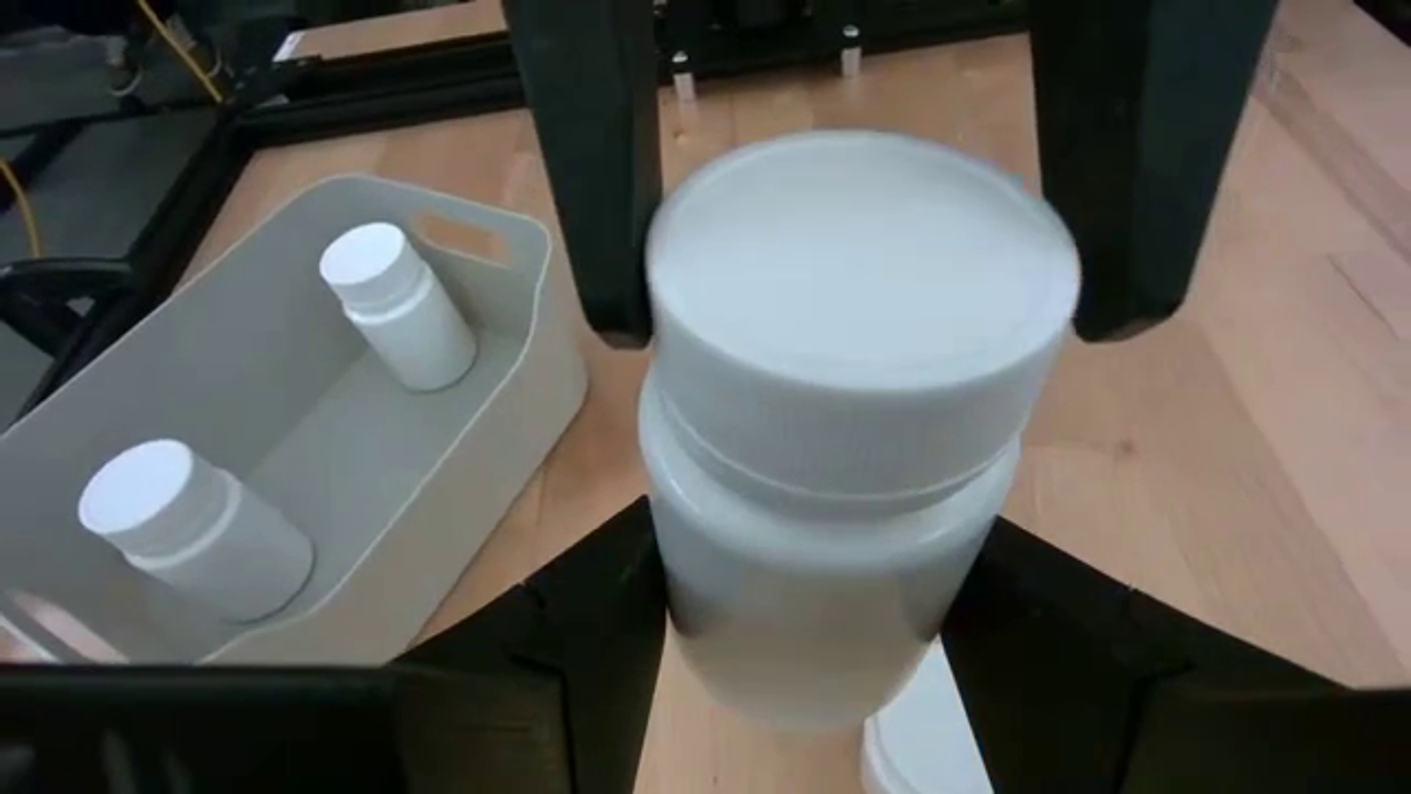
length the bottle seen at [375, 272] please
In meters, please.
0.077
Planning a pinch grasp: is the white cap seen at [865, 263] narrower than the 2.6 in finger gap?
yes
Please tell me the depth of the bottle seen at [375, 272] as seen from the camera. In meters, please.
0.279
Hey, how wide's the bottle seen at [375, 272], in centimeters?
3.7
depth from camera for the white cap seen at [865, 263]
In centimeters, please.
5.8
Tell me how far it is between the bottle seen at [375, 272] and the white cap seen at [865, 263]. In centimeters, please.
26.7
